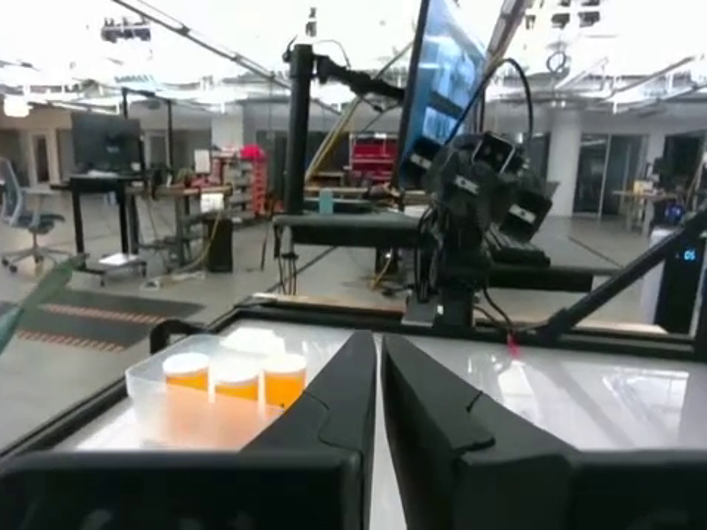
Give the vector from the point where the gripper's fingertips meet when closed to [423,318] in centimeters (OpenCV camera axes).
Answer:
(9.0, 5.5, 55.7)

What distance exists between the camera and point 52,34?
4.281 metres

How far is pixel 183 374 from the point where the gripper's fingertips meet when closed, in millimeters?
382

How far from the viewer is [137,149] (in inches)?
158.30

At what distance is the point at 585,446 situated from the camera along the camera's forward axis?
407 mm

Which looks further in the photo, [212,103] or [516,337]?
[212,103]

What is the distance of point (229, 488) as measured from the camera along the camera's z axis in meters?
0.035

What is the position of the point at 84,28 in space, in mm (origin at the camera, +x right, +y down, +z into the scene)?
(-2453, -2155, 4240)

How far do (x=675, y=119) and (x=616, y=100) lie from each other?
472 mm

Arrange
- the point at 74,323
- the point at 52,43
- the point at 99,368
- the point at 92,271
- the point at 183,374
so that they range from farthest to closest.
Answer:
the point at 52,43 > the point at 92,271 > the point at 74,323 > the point at 99,368 > the point at 183,374

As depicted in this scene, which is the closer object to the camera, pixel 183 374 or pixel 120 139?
pixel 183 374

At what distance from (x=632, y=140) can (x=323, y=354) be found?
4.236 m

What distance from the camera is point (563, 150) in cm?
411.0

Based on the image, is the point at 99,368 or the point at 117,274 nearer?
the point at 99,368

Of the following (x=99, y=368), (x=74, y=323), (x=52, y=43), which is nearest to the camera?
(x=99, y=368)

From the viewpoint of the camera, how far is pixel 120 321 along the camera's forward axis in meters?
2.711

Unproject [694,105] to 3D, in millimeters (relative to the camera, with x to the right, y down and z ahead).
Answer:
(2679, -1258, 3837)

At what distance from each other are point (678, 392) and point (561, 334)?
142 mm

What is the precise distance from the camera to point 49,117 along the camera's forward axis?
14.872ft

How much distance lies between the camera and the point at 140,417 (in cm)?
45.2

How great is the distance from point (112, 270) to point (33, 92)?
2.301 meters

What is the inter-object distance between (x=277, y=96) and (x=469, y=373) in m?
4.216

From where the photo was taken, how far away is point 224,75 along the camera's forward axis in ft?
14.177

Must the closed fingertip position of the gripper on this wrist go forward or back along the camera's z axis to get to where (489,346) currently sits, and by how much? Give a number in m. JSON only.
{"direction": "forward", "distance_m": 0.486}

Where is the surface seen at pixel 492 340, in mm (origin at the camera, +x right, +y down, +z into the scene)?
(178, 98, 620)

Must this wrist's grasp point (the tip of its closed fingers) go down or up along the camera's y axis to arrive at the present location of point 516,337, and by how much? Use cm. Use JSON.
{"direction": "down", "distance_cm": 7.2}

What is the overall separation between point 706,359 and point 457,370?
28.9 cm
